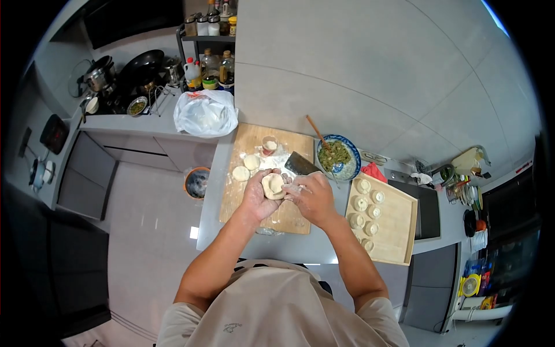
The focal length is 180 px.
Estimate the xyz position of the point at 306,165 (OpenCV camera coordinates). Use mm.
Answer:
(131, -43, 785)

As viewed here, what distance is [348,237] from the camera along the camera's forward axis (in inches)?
14.75

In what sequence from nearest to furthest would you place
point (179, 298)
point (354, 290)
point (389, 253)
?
1. point (179, 298)
2. point (354, 290)
3. point (389, 253)

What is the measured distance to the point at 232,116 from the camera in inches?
27.79

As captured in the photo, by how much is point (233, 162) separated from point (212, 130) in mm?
159

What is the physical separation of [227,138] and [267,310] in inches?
27.28

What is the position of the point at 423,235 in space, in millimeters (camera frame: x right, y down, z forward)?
(1196, 490, 1016)

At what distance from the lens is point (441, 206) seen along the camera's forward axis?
3.040ft

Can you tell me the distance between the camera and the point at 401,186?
52.06 inches

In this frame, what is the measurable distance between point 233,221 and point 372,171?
0.784 meters

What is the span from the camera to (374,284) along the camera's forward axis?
32.1 cm

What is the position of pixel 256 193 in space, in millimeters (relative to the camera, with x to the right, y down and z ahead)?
(-45, 41, 391)

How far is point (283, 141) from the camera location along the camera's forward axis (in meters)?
0.811

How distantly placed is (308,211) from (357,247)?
15.9 centimetres

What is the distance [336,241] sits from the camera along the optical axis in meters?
0.373

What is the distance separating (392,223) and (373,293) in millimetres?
604

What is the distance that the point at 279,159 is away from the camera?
768mm

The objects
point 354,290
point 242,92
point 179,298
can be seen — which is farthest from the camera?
point 242,92

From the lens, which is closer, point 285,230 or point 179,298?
point 179,298

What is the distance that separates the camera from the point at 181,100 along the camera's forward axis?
2.363 ft

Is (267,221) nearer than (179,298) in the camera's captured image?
No

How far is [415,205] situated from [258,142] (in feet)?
3.255
